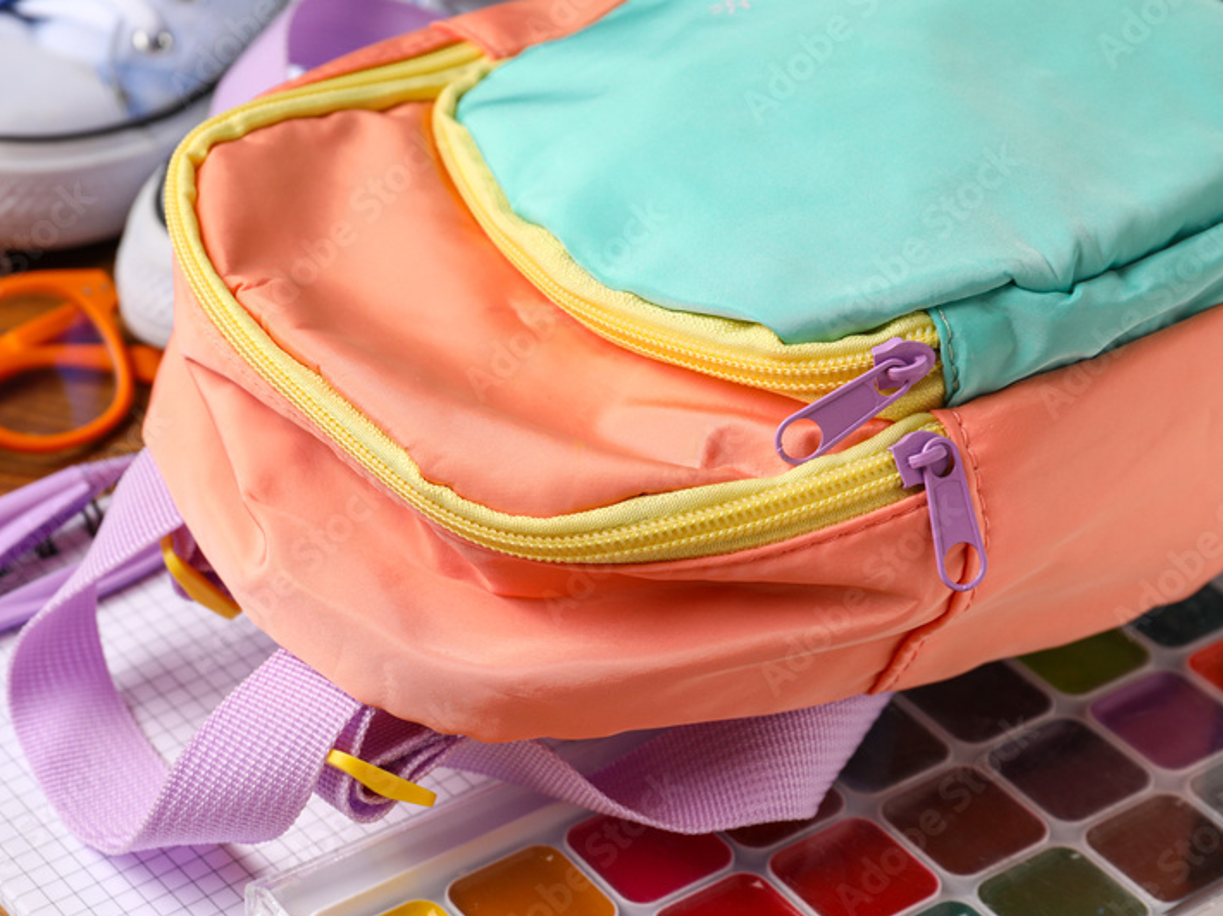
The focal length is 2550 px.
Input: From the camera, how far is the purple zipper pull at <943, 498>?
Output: 52.4 cm
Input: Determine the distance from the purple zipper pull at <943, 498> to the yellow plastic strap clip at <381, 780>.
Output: 13.4 cm
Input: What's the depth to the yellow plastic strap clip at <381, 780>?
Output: 55.2 cm
